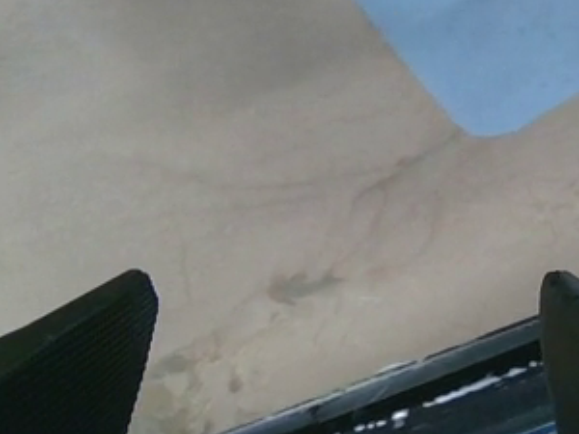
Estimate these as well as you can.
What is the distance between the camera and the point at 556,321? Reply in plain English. Measured from the camera, the point at 556,321 is 13.1cm away.
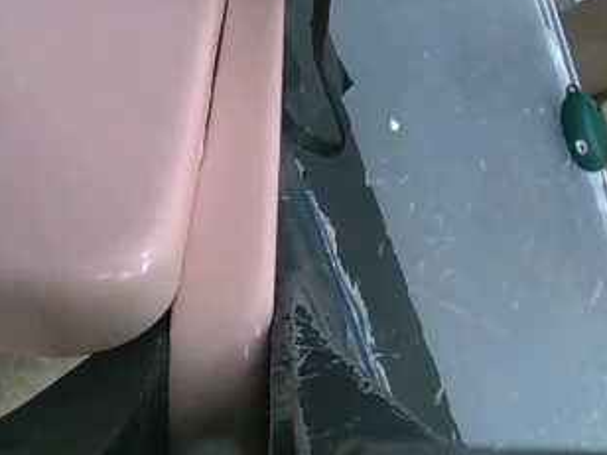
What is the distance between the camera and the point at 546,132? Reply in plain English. Measured from the camera, the point at 546,132 is 56.7cm away.
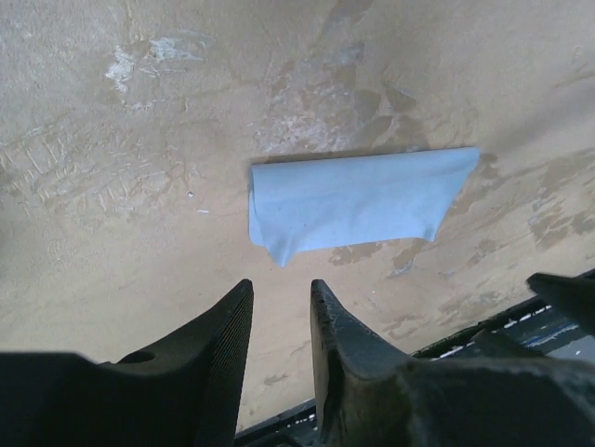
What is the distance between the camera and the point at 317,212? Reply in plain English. Measured from the camera, the point at 317,212 is 22.1cm away.
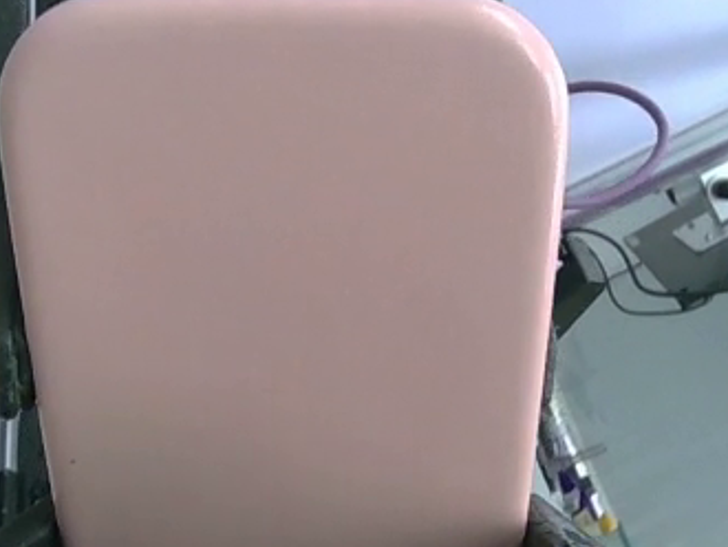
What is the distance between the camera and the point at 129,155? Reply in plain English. Measured from the camera, the point at 129,155 is 10.6cm away.
